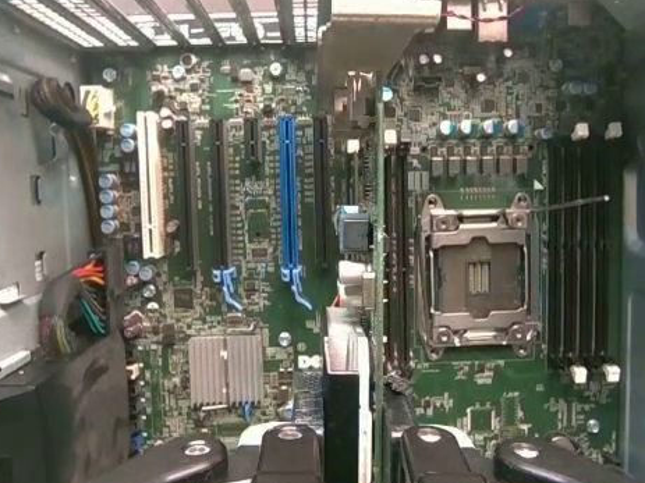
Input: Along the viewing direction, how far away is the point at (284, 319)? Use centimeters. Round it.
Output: roughly 34 cm
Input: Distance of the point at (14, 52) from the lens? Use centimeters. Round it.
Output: roughly 25 cm
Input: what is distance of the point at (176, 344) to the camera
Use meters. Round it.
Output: roughly 0.34 m
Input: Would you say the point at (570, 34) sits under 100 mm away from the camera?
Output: nope
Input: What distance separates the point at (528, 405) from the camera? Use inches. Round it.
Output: roughly 14 in
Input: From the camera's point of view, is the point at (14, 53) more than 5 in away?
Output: yep
